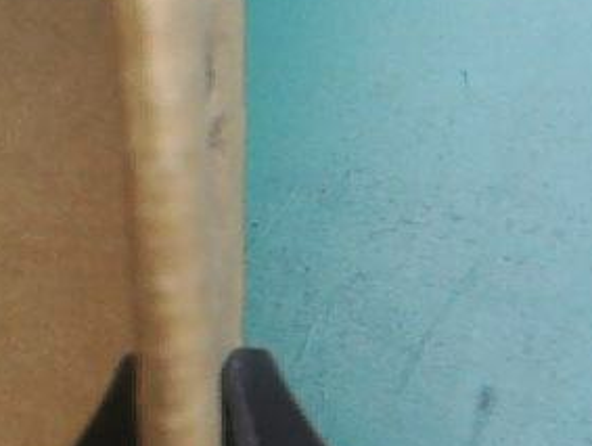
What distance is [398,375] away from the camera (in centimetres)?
42.7

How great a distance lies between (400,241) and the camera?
1.471ft

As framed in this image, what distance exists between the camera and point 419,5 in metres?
0.491

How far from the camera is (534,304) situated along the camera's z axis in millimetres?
432

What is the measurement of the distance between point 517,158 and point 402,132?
0.163 feet

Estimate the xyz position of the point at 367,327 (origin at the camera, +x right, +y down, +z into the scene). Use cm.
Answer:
(2.9, 4.3, 43.6)

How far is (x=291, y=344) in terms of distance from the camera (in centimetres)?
43.7

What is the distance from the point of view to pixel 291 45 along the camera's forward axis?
49.1 centimetres

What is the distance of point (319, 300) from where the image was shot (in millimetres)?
443

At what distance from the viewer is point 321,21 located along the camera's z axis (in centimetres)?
49.3

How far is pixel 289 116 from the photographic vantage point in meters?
0.477

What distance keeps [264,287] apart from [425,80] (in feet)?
0.396

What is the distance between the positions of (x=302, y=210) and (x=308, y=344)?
0.198 feet

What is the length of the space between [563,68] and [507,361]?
136mm

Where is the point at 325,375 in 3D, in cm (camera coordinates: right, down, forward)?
(1.1, 6.2, 43.0)

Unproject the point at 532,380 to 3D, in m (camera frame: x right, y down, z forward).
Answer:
(0.091, 0.060, 0.421)

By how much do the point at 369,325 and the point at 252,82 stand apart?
12.9 centimetres
